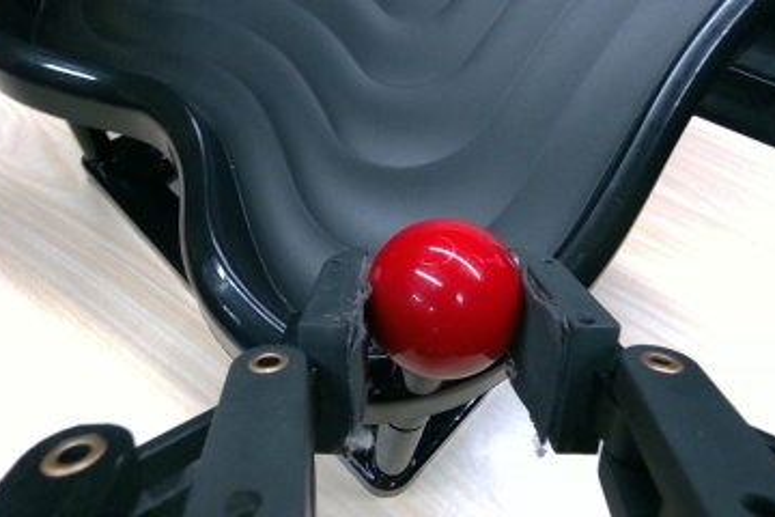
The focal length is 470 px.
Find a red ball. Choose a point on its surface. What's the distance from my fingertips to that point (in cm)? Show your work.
Where the fingertips would meet: pixel (434, 294), depth: about 11.2 cm
Red ball: pixel (444, 306), depth: about 8.8 cm
Ahead = object depth - fingertip depth = 8.8 - 11.2 = -2.4 cm
Right of the fingertips: about 0.0 cm
Down from the fingertips: about 0.1 cm
Total distance = sqrt(ahead^2 + right^2 + down^2) = sqrt((-2.4)^2 + 0.0^2 + 0.1^2) = 2.4 cm
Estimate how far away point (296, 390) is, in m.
0.065
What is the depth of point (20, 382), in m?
0.212
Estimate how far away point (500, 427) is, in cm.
22.2
